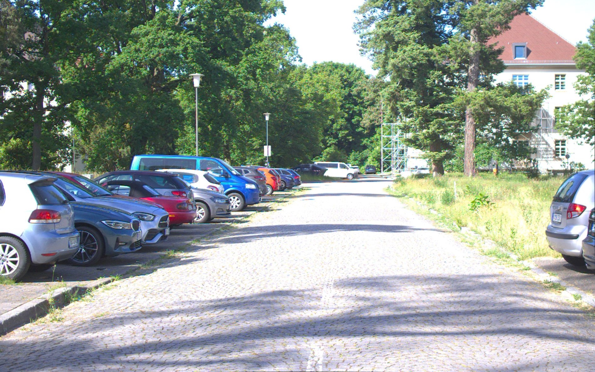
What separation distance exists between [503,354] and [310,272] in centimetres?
686

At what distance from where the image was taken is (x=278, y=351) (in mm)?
8945

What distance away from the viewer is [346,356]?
8.64 meters

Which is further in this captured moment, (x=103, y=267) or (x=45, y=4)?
(x=45, y=4)

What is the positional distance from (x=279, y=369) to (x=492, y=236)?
598 inches

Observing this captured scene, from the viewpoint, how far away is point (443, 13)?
76702 millimetres

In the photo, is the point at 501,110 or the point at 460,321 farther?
the point at 501,110

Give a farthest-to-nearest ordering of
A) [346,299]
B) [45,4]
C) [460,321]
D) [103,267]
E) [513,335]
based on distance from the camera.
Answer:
[45,4], [103,267], [346,299], [460,321], [513,335]

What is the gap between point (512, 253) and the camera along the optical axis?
61.3 feet

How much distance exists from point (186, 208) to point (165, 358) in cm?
1558

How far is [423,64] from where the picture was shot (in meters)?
76.1

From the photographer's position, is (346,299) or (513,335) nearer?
(513,335)

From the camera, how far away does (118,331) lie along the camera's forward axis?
10278mm

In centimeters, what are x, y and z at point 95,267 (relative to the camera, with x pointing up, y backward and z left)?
(-133, -1663, 313)

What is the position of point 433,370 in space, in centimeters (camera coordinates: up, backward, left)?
(-143, -814, -106)

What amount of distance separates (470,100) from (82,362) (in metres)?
67.7

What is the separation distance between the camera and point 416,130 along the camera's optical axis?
78.7m

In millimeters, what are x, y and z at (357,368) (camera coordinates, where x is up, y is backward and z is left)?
(-1424, -8189, -474)

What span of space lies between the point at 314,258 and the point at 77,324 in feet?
23.7

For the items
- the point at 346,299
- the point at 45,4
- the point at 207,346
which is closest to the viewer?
the point at 207,346

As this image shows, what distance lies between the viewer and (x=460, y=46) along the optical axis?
242 feet

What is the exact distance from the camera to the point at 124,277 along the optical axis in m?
15.2

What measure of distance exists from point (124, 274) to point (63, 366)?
7.16 m
